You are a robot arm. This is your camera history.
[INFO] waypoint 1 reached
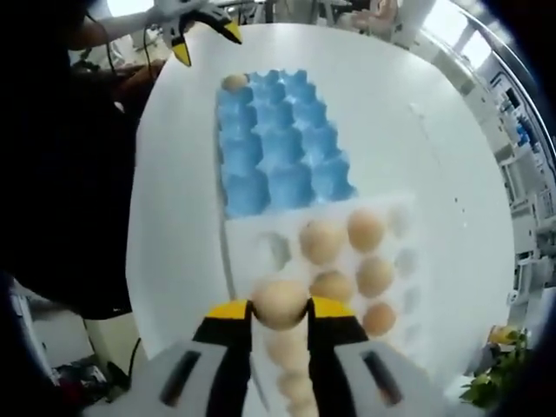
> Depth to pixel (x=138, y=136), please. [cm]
23.3 cm
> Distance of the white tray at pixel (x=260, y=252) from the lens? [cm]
17.3 cm
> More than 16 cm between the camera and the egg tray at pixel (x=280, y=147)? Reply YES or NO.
YES
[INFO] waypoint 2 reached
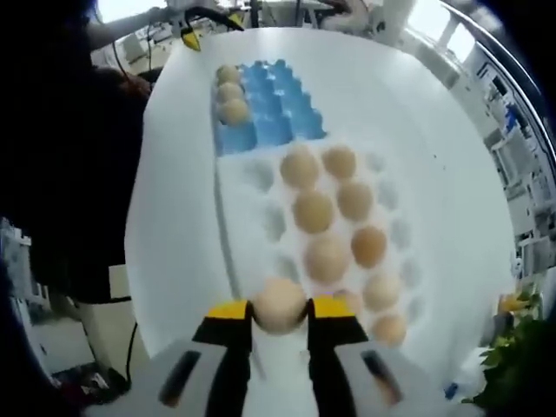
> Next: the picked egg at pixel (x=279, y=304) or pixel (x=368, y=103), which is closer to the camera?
the picked egg at pixel (x=279, y=304)
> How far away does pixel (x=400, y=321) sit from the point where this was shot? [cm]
14.4 cm
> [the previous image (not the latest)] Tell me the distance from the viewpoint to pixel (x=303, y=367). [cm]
14.5 cm
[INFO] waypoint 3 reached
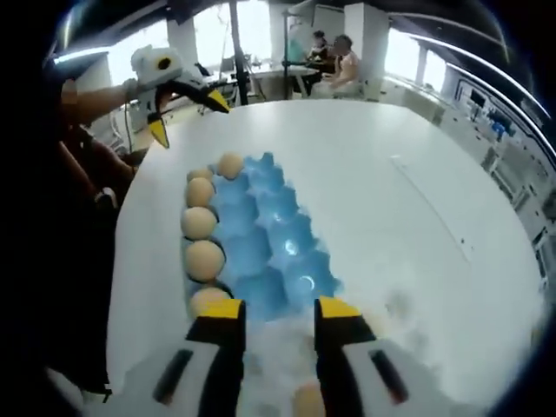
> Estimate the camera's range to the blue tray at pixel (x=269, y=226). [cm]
18.8 cm
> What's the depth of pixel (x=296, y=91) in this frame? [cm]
209.8 cm
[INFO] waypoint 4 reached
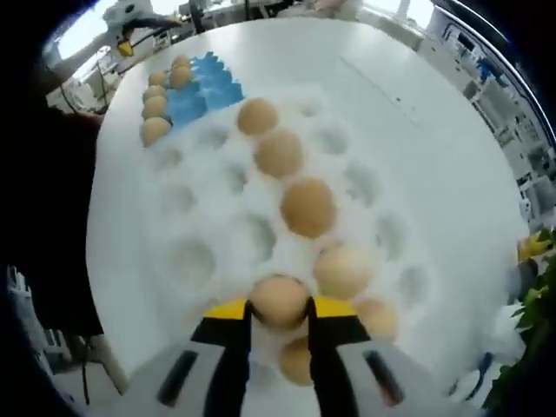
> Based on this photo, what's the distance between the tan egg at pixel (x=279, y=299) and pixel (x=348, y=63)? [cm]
41.5 cm
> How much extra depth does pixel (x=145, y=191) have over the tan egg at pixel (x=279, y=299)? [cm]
5.0 cm
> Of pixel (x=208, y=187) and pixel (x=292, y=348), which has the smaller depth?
pixel (x=292, y=348)
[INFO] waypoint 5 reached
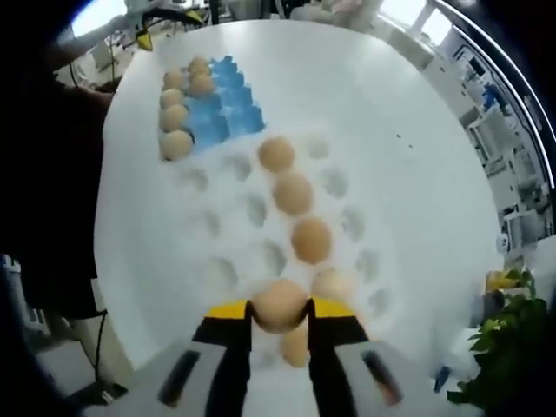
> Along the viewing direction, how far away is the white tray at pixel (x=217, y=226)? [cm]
17.7 cm
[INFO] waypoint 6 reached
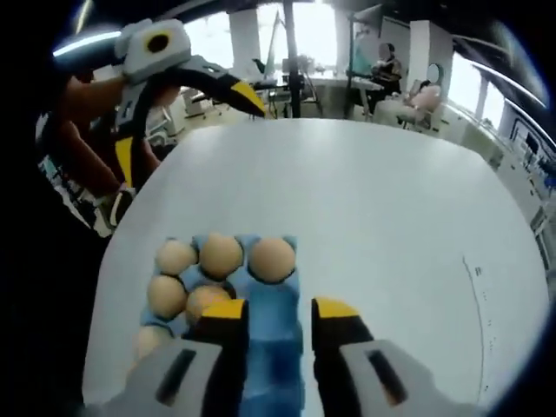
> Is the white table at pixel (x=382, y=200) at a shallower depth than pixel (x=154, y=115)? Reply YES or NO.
YES
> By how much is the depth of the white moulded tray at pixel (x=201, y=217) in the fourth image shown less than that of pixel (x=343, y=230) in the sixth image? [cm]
6.9 cm
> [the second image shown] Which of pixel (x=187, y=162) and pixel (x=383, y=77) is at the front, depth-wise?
pixel (x=187, y=162)
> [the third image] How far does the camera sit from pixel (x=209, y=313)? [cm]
8.2 cm
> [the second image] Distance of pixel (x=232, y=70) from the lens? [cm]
22.8 cm
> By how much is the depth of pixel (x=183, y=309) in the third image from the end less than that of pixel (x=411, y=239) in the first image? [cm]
6.7 cm
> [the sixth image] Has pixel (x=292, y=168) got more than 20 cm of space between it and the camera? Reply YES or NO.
YES
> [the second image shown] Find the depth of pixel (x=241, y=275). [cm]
17.1 cm
